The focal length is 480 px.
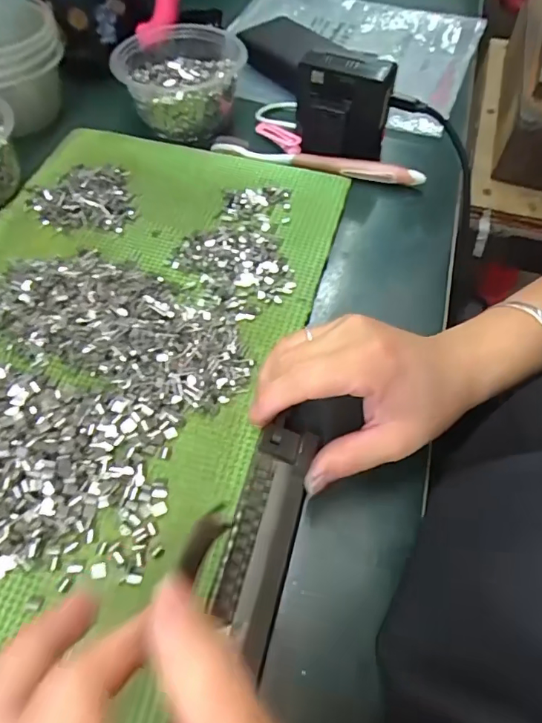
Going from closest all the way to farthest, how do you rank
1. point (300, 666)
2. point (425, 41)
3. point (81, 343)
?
1. point (300, 666)
2. point (81, 343)
3. point (425, 41)

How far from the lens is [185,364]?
0.30 m

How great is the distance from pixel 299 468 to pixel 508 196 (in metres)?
0.33

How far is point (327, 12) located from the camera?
23.75 inches

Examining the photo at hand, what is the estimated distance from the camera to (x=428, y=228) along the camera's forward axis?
0.39 meters

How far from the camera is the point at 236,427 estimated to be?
0.937ft

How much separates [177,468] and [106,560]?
5.8 centimetres

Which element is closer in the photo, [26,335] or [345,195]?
[26,335]

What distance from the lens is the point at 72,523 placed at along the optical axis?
0.25 meters

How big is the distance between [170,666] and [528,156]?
0.45m

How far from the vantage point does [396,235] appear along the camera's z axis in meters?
0.39

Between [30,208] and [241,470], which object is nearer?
[241,470]

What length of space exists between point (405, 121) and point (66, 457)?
415 mm

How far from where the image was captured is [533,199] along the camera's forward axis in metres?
0.42

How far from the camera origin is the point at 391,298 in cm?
35.9

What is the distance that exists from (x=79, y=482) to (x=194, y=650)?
15.3 centimetres

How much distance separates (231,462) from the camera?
273mm

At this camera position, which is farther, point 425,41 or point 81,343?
point 425,41

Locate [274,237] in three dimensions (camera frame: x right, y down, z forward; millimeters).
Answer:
(3, -95, 370)

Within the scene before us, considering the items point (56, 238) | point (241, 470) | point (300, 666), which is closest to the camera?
point (300, 666)

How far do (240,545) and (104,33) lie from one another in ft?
1.70

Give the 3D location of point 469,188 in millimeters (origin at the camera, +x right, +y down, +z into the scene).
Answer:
(177, -153, 429)

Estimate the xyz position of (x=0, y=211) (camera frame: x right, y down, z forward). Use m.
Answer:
(-0.219, -0.121, 0.390)
